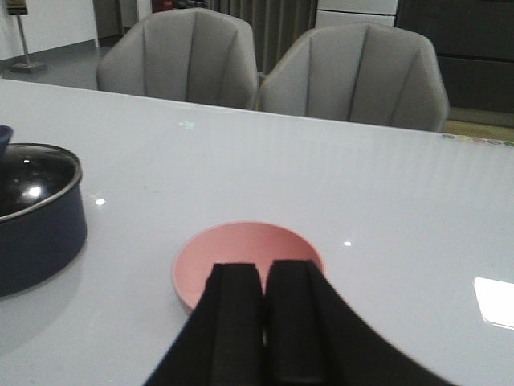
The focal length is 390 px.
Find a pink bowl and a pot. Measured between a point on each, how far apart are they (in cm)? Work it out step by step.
Pink bowl: pixel (258, 243), depth ≈ 41.0 cm
Pot: pixel (43, 232), depth ≈ 37.9 cm
Offset across the image ≈ 20.5 cm
Depth offset = 41.0 - 37.9 = 3.1 cm
Straight-line distance = √(offset across the image² + depth offset²) = √(20.5² + 3.1²) = 20.7 cm
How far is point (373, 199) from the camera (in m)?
0.579
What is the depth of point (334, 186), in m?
0.611
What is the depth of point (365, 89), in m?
1.106
